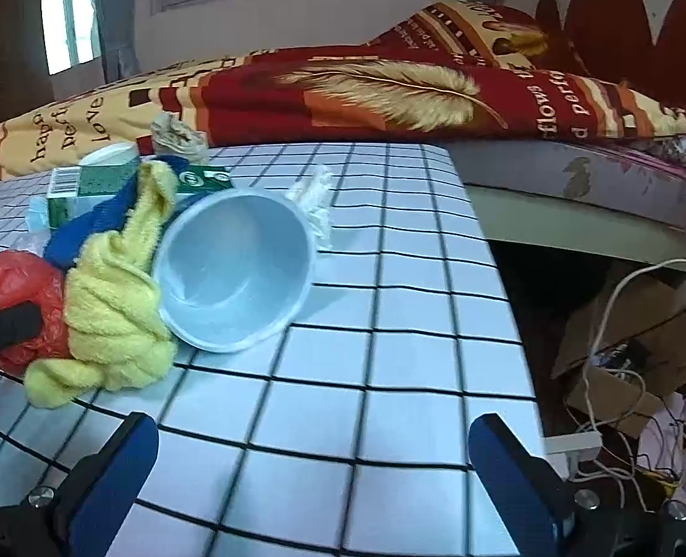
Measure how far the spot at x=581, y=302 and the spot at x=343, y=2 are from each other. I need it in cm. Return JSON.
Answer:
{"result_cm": 172.7}
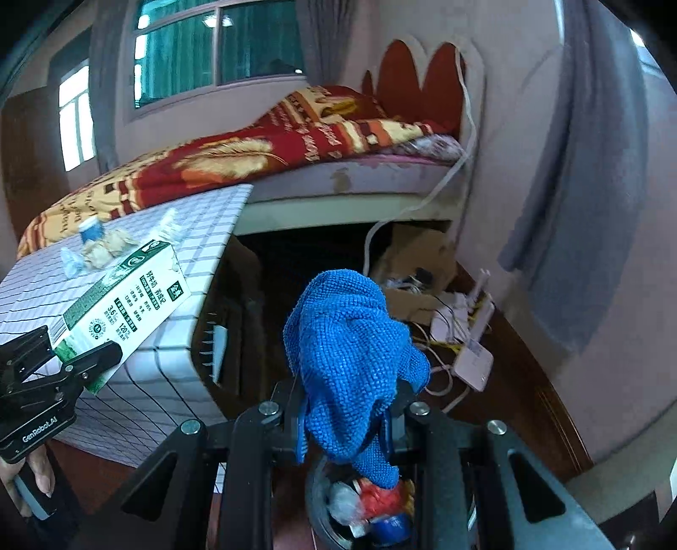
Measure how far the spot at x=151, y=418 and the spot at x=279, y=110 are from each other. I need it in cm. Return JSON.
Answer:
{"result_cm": 178.0}
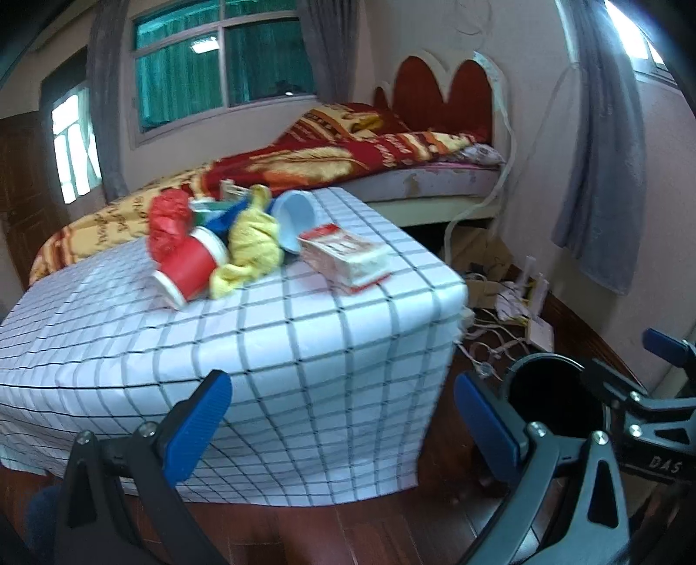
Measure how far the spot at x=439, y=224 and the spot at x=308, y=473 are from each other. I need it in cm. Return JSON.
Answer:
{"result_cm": 98.9}
